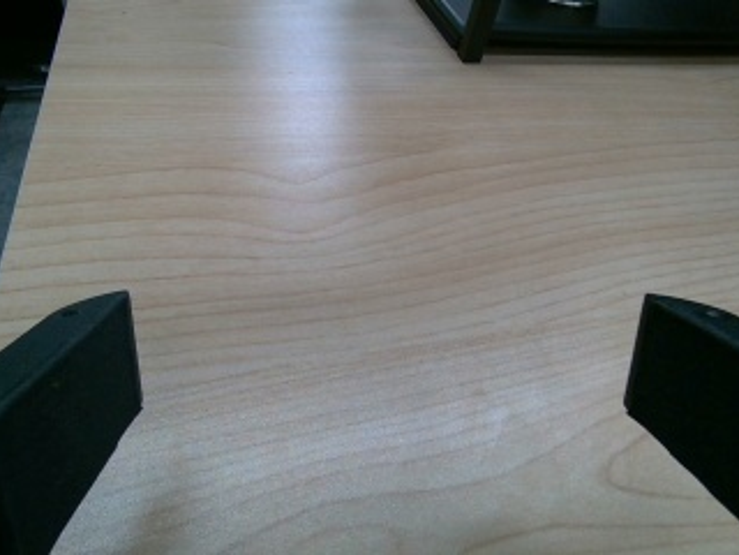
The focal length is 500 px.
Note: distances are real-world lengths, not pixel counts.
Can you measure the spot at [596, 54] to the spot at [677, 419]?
About 26.5 cm.
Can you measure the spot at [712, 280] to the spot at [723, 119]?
About 12.6 cm.
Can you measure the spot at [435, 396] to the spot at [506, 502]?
About 2.9 cm.
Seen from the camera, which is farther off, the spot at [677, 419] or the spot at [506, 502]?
The spot at [506, 502].
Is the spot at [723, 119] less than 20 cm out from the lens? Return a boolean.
False
